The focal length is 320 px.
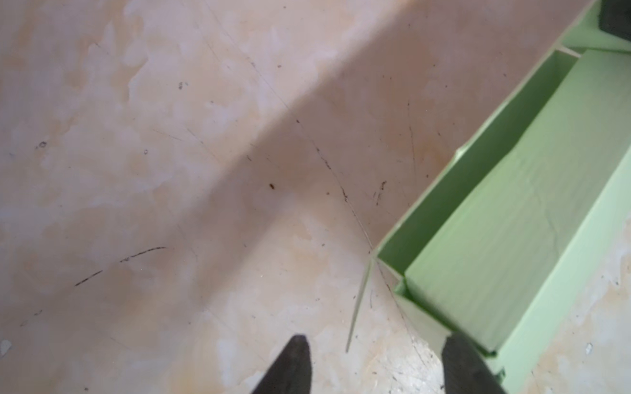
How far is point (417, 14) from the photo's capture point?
0.207 meters

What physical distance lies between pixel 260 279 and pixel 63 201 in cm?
11.3

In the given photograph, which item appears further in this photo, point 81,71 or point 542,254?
point 81,71

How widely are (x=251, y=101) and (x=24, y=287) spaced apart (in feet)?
0.491

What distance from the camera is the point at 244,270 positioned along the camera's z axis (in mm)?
208

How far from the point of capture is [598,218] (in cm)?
11.0

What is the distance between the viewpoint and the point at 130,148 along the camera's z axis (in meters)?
0.209

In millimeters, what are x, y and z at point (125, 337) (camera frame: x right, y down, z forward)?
(-101, 71, 208)

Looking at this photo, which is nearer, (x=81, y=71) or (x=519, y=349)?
(x=519, y=349)

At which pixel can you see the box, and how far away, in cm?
(533, 205), 11.1 cm

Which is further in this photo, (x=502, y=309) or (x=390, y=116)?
(x=390, y=116)

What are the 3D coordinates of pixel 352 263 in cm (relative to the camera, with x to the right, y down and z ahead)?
(2.5, 3.8, 20.6)

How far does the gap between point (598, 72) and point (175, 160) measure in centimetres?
22.7

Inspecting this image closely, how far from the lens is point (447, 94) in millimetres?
206

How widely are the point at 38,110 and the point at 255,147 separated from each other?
0.116 m

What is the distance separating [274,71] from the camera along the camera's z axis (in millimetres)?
208

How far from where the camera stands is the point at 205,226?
0.208 m

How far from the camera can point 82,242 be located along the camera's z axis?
20.9 cm
